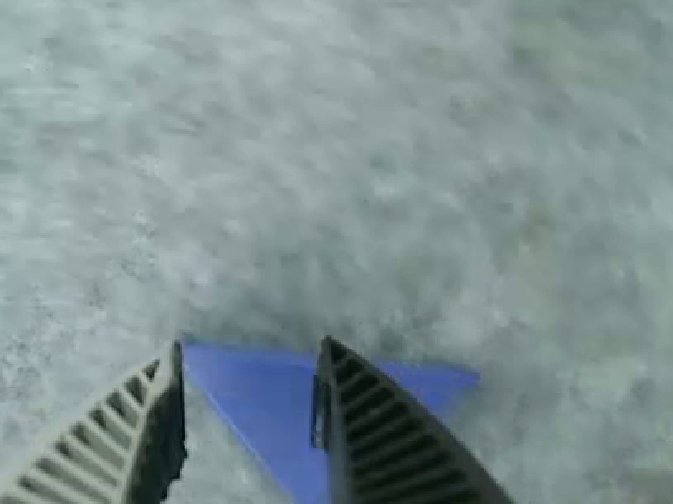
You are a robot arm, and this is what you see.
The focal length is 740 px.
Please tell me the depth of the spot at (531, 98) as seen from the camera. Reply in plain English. It's roughly 16.8 cm from the lens.
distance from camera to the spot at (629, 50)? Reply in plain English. 17.1 cm, roughly.
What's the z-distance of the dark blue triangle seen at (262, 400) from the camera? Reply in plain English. Approximately 15.5 cm.
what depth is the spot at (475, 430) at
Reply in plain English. That's 16.5 cm.
